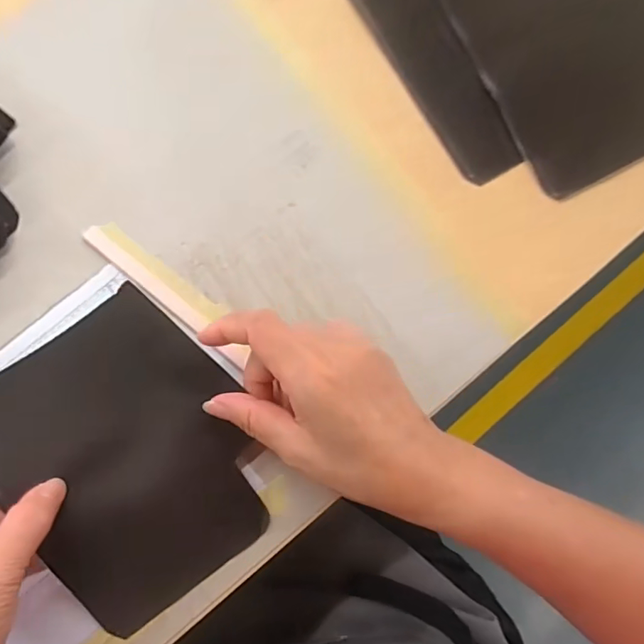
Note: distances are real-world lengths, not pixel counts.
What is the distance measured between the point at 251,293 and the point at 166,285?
0.173ft

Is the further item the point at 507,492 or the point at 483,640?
the point at 483,640

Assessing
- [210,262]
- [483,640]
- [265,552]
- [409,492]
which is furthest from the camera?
[483,640]

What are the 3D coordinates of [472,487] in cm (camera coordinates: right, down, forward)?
(7.6, 8.7, 27.4)

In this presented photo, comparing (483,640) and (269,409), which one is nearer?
(269,409)

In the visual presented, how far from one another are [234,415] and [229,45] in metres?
0.246

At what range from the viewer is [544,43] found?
0.414 metres

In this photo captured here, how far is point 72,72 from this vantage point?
35.5 cm

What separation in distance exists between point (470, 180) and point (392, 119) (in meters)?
0.065

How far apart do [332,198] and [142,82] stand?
0.143 metres

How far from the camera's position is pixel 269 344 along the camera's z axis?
0.266 meters

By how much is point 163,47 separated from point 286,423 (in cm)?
26.0

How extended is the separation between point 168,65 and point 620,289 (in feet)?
3.846

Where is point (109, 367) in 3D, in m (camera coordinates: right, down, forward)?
(-0.128, 0.028, 0.307)

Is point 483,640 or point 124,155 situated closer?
point 124,155

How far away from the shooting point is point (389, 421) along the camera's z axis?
0.879 ft

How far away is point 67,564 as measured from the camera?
0.268 m

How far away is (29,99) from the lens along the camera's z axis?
345 mm

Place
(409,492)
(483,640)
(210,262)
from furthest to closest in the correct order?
(483,640)
(210,262)
(409,492)

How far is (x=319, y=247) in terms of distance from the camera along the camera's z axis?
14.09 inches

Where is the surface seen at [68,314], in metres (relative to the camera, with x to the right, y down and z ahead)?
(-0.156, -0.004, 0.317)

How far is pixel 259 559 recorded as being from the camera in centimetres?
30.2

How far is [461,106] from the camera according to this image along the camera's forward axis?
39.2cm
